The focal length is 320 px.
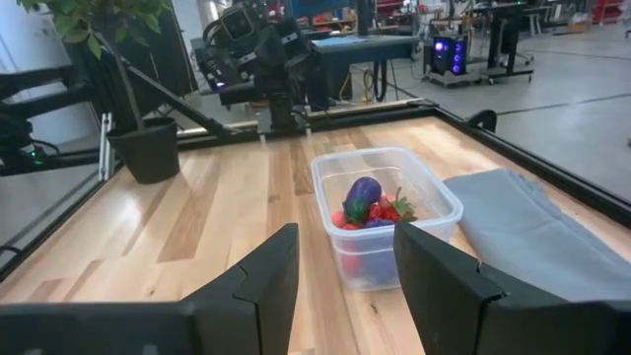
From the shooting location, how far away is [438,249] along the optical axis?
0.082 meters

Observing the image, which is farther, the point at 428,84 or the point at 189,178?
the point at 428,84

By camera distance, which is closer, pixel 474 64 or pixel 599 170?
pixel 599 170

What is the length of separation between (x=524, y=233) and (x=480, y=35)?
5232 mm

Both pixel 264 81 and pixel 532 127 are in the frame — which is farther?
pixel 532 127

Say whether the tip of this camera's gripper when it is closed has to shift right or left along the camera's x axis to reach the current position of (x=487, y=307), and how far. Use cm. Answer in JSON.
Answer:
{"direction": "right", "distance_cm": 2.0}

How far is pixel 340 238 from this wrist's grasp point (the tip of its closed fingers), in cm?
15.2

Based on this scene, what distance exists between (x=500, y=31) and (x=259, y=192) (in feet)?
14.831

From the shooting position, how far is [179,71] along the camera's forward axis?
14.373 ft

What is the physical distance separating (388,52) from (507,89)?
344.5 centimetres

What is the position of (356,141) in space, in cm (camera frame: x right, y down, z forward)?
(8.2, -8.0, 68.0)

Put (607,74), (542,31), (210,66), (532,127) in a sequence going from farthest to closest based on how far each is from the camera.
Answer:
(542,31) > (607,74) > (532,127) > (210,66)

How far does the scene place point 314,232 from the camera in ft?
1.334

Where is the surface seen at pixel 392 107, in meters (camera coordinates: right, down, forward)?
(0.189, -0.180, 0.805)

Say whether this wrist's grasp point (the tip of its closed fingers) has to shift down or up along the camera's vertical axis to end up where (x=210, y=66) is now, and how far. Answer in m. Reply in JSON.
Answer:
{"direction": "up", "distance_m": 0.212}

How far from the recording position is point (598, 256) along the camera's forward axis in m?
0.290

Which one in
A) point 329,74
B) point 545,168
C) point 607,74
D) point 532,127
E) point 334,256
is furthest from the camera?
point 607,74

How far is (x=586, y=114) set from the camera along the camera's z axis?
2.933 m

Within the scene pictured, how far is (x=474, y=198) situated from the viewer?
0.415 m

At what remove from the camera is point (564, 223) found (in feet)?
1.120

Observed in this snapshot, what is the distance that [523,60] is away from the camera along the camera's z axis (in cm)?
468.4

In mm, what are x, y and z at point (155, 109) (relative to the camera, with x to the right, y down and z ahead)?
(-349, -150, 687)

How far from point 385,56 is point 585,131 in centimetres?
242.3

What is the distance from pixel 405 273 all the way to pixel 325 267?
0.859 ft

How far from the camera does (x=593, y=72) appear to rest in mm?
4109

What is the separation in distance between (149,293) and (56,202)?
1.217ft

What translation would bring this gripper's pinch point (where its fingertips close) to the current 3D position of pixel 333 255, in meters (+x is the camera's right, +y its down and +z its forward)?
(0.008, 0.068, 0.254)
